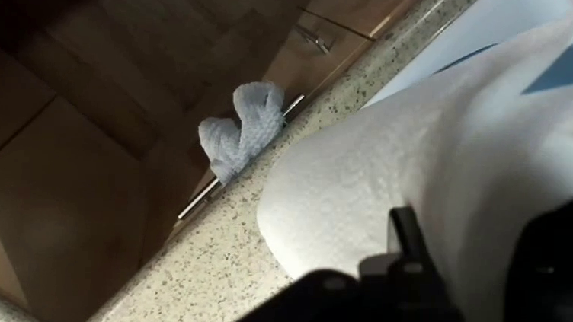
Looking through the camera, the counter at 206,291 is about 60.6 cm away.
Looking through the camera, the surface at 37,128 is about 104.4 cm away.
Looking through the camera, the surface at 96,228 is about 90.9 cm away.
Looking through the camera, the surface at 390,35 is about 55.3 cm away.
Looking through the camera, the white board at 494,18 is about 54.7 cm away.
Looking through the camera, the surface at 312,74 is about 77.9 cm away.
